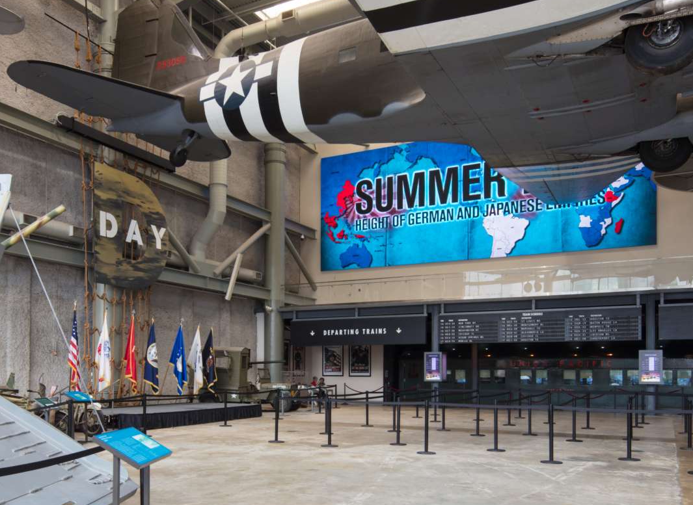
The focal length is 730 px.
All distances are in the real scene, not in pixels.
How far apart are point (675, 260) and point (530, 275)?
3.40 metres

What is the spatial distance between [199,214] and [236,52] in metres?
4.87

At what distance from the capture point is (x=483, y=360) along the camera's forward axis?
22.9m

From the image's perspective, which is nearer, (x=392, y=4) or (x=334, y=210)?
(x=392, y=4)

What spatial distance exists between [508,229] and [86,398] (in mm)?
15643

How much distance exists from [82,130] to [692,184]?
13.0 meters

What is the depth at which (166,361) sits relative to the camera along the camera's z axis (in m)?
19.0

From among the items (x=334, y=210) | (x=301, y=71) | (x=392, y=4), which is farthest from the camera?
(x=334, y=210)

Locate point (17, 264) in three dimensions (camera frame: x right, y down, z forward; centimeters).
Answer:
(-653, 24, 1415)

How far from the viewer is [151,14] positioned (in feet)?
41.3

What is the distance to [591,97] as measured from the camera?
7.53 m

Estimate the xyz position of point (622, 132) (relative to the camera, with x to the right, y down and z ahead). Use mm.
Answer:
(3222, -1421, 8650)

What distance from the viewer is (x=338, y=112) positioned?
8.76 meters

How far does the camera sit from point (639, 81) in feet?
23.9

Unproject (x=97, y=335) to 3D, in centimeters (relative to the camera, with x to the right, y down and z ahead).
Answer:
(-557, 182, 1622)

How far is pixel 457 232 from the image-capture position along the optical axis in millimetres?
23444

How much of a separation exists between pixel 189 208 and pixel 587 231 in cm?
1155

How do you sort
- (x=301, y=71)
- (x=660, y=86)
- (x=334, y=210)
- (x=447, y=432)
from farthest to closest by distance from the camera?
(x=334, y=210) → (x=447, y=432) → (x=301, y=71) → (x=660, y=86)

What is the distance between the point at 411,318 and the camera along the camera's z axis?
69.9 feet

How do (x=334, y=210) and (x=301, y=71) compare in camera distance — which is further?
(x=334, y=210)

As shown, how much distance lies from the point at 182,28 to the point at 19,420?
332 inches

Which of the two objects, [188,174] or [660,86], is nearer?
[660,86]

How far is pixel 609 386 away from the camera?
69.5ft
